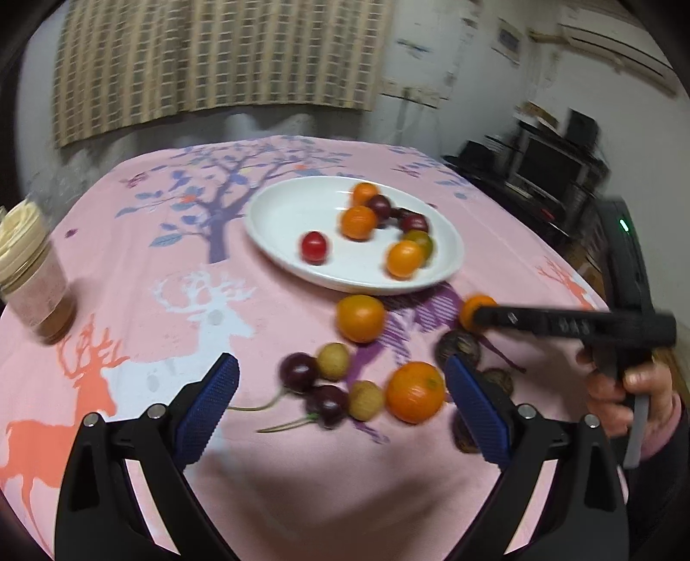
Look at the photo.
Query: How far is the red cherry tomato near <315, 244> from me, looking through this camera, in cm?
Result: Its depth is about 25.0 centimetres.
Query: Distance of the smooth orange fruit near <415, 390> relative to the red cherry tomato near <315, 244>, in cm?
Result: Just about 16.0 centimetres.
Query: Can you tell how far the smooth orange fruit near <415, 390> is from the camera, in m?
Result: Roughly 0.150 metres from the viewpoint.
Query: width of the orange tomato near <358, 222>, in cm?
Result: I'd put it at 4.2 centimetres.
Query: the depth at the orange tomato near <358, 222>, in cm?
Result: It's 29.4 centimetres away.
